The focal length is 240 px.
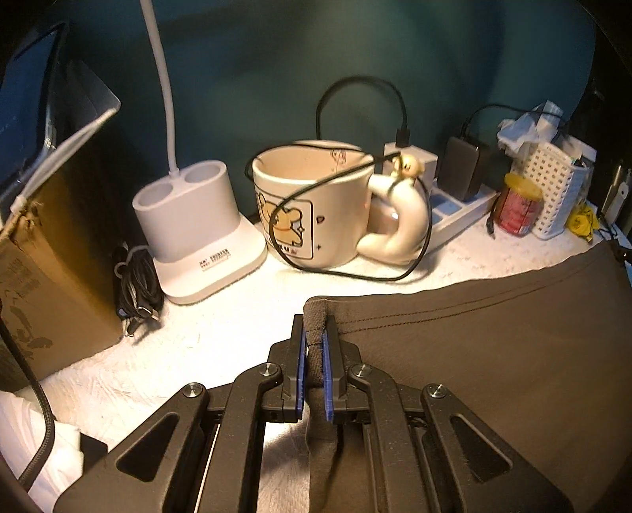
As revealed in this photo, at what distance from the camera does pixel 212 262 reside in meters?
0.18

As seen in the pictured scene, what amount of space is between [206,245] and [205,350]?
0.306 feet

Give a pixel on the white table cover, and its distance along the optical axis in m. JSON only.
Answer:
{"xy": [221, 336], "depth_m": 0.148}

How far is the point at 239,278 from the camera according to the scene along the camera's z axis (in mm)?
183

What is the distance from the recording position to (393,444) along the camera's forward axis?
0.148 feet

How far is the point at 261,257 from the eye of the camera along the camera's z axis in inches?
7.62

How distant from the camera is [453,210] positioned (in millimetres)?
205

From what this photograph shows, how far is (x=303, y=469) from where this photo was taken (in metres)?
0.09

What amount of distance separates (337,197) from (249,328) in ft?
0.34

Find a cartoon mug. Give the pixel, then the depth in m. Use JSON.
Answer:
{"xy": [316, 209], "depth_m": 0.153}

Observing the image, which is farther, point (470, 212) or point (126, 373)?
point (470, 212)

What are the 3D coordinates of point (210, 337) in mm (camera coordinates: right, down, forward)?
(-70, 51, 148)

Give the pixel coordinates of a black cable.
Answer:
(355, 276)

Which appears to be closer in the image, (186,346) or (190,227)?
(186,346)

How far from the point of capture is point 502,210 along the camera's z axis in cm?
21.7

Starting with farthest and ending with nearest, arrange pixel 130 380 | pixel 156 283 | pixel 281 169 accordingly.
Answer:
pixel 281 169, pixel 156 283, pixel 130 380

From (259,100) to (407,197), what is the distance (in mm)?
138

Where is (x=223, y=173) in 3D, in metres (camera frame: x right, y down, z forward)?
(-0.075, -0.072, 0.179)

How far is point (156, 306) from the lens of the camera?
0.15m

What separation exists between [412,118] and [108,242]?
306mm
